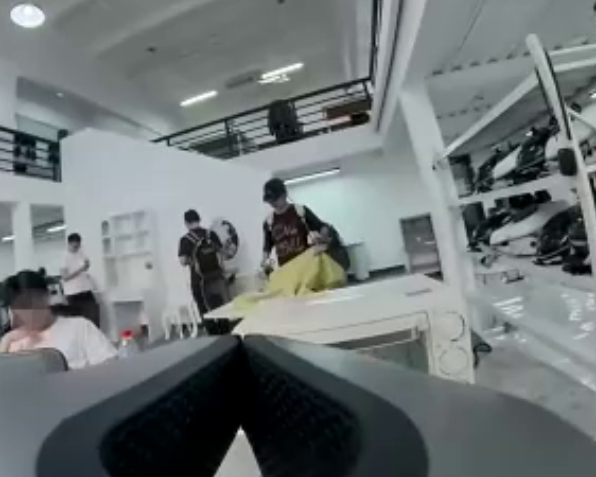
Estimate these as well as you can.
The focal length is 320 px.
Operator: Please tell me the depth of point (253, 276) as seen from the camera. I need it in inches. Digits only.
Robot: 165.1
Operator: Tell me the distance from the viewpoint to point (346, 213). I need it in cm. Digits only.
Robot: 598.0
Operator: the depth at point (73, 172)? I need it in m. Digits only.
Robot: 4.402
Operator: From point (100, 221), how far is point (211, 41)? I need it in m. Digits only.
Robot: 4.129
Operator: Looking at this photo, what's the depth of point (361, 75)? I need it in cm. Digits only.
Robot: 564.1
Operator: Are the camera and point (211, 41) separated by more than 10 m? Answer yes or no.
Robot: no
